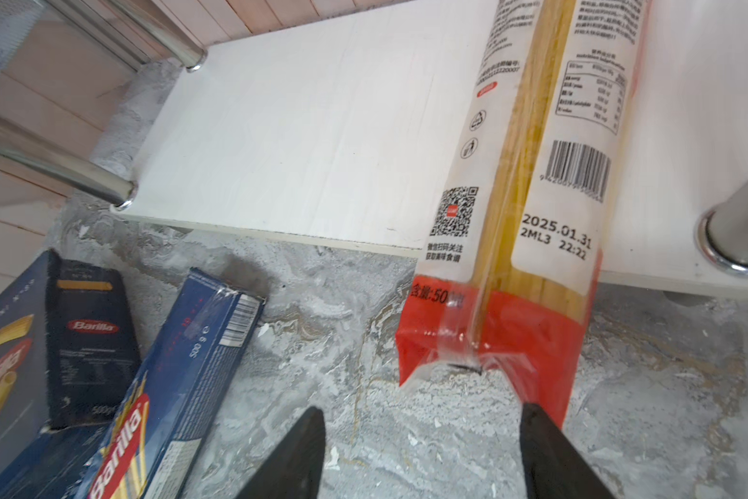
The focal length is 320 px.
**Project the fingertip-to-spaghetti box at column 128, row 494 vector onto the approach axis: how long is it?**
6.5 centimeters

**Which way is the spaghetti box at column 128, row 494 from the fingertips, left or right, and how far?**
left: 20.1 centimeters

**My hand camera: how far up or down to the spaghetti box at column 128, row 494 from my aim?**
down: 16.3 centimeters

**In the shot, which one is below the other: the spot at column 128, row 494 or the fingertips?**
the spot at column 128, row 494

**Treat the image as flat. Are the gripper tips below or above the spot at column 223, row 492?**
above

